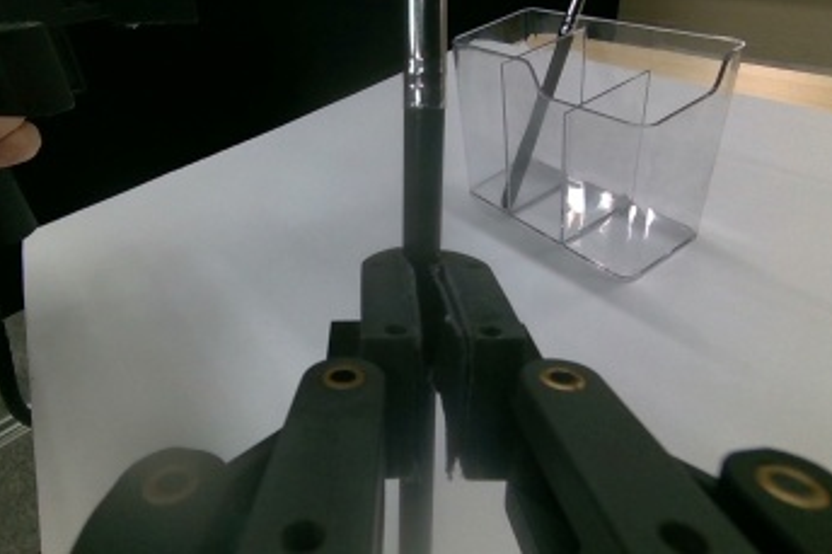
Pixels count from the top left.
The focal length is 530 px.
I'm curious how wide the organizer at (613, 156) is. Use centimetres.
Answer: 13.1 centimetres
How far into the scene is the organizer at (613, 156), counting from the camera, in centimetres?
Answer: 22.8 centimetres
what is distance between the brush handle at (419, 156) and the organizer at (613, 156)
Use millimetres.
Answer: 176 millimetres
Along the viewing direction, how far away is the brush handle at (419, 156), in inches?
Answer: 3.3 inches
